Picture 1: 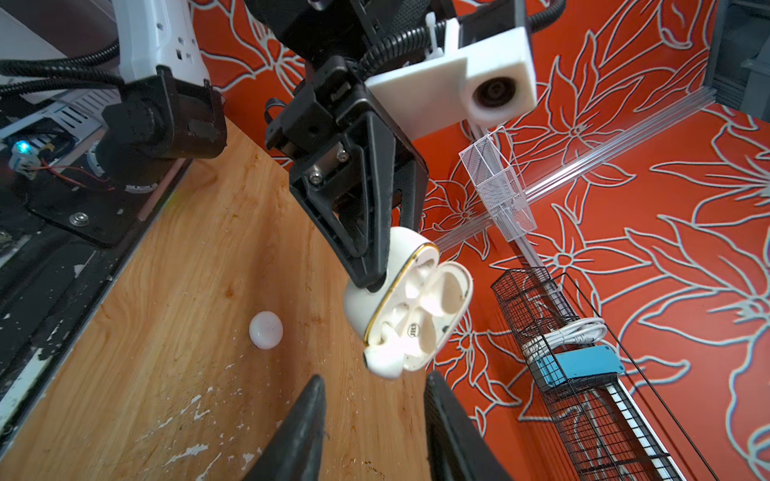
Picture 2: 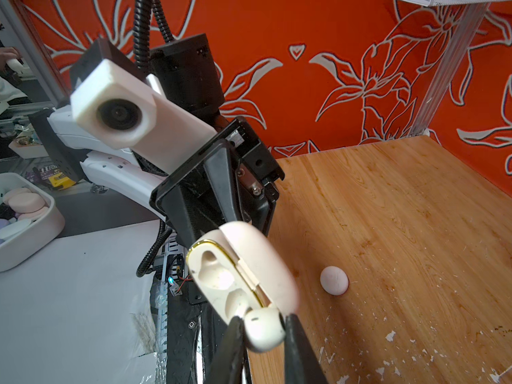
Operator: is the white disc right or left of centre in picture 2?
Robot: right
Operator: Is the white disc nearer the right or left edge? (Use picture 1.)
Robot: left
